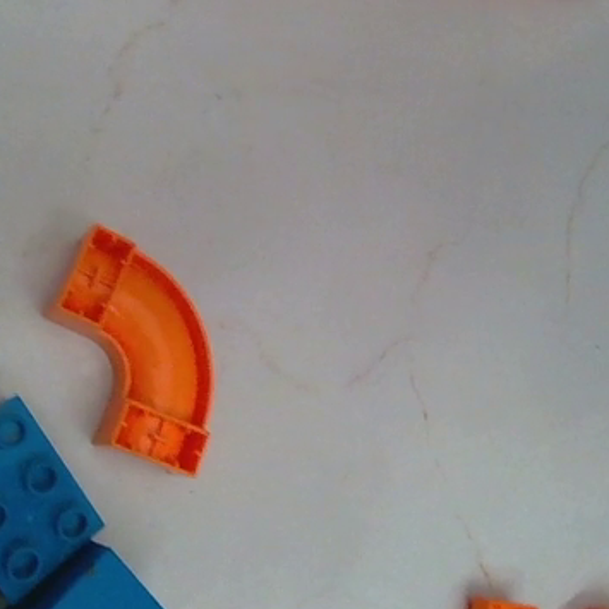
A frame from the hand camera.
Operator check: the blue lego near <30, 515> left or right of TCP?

Left

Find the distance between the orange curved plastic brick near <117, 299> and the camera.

0.227 metres

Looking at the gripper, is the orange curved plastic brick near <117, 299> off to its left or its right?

Left

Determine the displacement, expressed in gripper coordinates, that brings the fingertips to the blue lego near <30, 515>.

Left by 0.074 metres; down by 0.076 metres; forward by 0.069 metres

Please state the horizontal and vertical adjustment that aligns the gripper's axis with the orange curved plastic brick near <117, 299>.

Left by 0.058 metres; down by 0.039 metres

